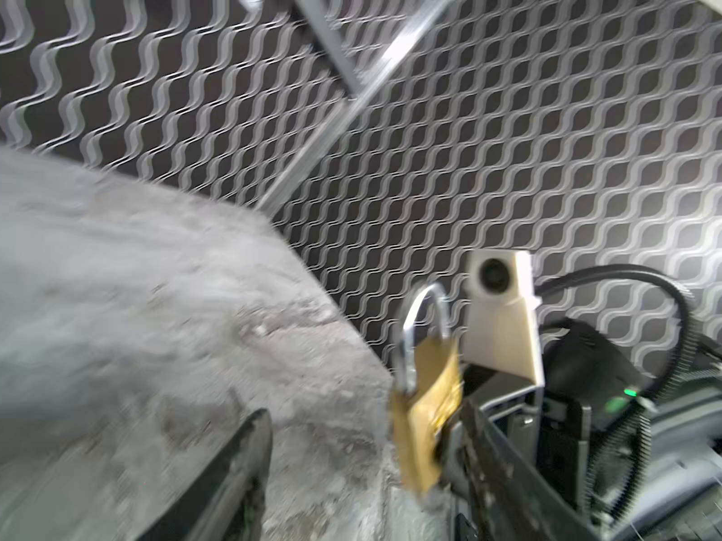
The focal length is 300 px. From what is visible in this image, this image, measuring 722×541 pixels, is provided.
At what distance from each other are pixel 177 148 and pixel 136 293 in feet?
1.066

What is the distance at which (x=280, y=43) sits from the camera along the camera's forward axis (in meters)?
0.547

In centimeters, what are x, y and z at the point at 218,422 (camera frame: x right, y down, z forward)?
(-14.5, 14.4, 32.2)

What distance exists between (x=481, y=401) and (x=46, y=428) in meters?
0.291

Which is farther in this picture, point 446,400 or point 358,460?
point 358,460

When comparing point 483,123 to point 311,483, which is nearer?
point 311,483

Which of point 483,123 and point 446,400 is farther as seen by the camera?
point 483,123

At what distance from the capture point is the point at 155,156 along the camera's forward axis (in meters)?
0.538

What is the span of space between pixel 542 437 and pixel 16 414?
1.113 ft

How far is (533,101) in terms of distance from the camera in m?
0.644

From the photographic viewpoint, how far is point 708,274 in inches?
21.74

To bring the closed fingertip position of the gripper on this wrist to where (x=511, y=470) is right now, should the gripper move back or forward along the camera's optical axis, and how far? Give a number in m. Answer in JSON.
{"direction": "back", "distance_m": 0.022}

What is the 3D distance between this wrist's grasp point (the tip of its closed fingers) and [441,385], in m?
0.039

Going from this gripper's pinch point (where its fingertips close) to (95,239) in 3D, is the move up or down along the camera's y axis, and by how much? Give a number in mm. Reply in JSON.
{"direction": "up", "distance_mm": 80}

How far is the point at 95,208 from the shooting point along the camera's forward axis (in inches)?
15.44

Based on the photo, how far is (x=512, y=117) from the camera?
659 mm

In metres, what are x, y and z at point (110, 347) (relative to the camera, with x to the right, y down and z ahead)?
(-0.232, 0.066, 0.292)

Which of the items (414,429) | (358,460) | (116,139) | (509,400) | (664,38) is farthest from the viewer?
(664,38)

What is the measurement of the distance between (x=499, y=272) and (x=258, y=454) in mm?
165

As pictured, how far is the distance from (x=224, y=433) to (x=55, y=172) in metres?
0.370

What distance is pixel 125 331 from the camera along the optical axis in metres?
0.314

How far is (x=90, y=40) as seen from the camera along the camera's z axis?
0.373 metres

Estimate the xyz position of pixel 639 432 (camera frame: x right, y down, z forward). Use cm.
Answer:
(19.5, 10.6, 21.3)

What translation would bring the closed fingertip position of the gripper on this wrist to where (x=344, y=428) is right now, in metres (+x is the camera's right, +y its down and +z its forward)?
(-0.025, 0.171, 0.365)

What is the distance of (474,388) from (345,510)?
0.964ft

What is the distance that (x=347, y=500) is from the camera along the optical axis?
37.6cm

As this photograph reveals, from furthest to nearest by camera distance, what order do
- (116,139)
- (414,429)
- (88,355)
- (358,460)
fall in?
(116,139) > (358,460) > (88,355) > (414,429)
